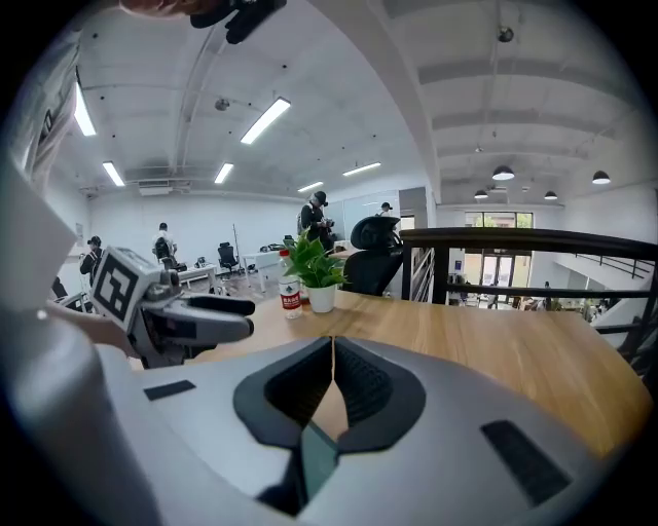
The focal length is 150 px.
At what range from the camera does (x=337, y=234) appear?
254.24 inches

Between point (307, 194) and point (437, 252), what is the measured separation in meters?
6.688

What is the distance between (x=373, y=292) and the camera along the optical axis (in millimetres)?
932

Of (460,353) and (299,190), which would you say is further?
(299,190)

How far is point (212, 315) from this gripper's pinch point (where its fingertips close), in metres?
0.110

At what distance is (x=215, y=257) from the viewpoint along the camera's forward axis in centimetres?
464.3

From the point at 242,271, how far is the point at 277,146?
14.290ft

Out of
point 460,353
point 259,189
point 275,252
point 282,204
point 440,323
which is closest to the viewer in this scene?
point 460,353

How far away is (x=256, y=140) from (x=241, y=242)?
3.549m

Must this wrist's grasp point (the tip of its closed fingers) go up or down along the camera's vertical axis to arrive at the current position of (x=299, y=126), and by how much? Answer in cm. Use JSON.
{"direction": "up", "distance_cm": 327.5}

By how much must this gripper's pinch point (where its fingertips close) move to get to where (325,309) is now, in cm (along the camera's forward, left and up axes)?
(40.4, 1.5, -11.0)

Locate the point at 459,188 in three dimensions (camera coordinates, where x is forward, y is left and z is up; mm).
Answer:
(5065, -5314, 3054)

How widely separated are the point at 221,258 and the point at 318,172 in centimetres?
493.2

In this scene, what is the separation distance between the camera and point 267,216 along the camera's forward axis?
5943mm

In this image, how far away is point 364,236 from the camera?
29.54 inches

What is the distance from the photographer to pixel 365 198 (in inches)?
215.26

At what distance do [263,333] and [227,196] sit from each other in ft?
20.339

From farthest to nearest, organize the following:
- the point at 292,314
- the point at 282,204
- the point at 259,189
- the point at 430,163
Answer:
the point at 282,204, the point at 259,189, the point at 430,163, the point at 292,314

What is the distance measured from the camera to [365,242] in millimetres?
755

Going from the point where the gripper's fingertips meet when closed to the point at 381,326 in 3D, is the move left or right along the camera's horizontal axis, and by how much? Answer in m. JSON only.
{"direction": "right", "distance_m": 0.148}

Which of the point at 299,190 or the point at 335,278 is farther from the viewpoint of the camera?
the point at 299,190

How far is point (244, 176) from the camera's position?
4.724m

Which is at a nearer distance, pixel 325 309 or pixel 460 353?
pixel 460 353

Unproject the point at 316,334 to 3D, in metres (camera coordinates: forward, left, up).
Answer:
(0.396, 0.042, -0.198)

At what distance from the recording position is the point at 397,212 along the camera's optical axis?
4.942 m

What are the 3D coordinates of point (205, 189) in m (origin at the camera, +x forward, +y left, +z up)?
(3.980, 4.138, 2.355)

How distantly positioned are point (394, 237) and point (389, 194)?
500.0 centimetres
